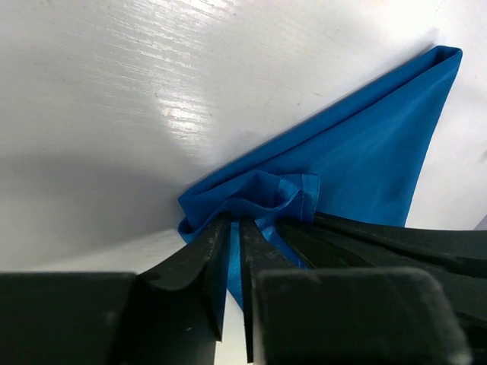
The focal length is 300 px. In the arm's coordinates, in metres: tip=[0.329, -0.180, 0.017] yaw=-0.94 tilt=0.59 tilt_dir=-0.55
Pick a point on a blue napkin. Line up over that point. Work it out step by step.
Blue napkin: pixel (348, 163)
Where the gripper would land: (233, 219)
Offset right in the picture ≈ 0.083 m
Offset up in the picture ≈ 0.002 m
Picture right, in the arm's axes = (cos(yaw), sin(yaw)) = (cos(-0.94), sin(-0.94)) = (0.590, -0.808)
Picture up, in the arm's axes = (-sin(yaw), cos(yaw)) = (0.808, 0.590)
Move = offset right × picture right + offset up × picture up = 0.083 × (0.590, -0.808) + 0.002 × (0.808, 0.590) = (0.051, -0.066) m
Goal = tip + move = (0.329, -0.180) + (0.051, -0.066) = (0.380, -0.246) m
Length of the move = √(0.051² + (-0.066)²) = 0.083 m
Lined up to begin with (within 0.02 m)? 0.083 ≥ 0.02, so no
